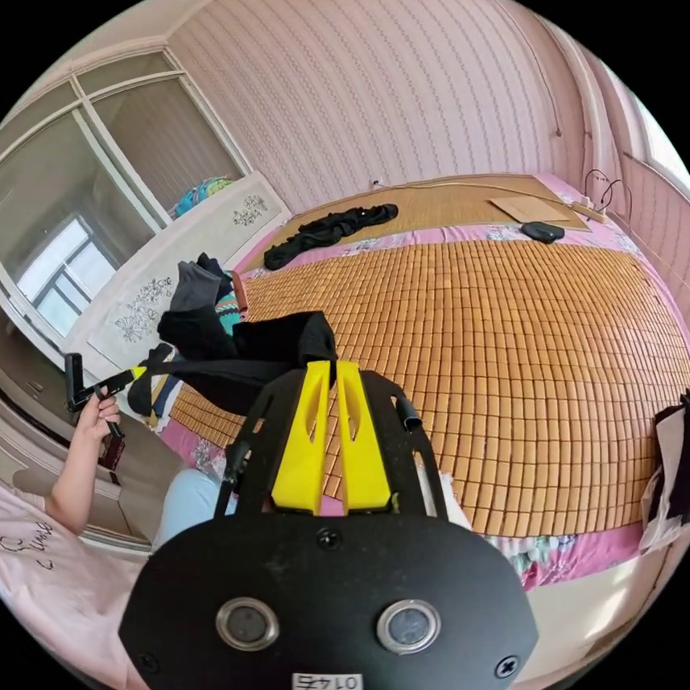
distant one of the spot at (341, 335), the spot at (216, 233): spot at (216, 233)
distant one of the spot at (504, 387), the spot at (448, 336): spot at (448, 336)
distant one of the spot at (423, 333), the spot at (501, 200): spot at (501, 200)
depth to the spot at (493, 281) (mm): 549
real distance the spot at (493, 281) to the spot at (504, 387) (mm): 332
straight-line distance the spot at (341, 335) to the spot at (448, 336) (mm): 279
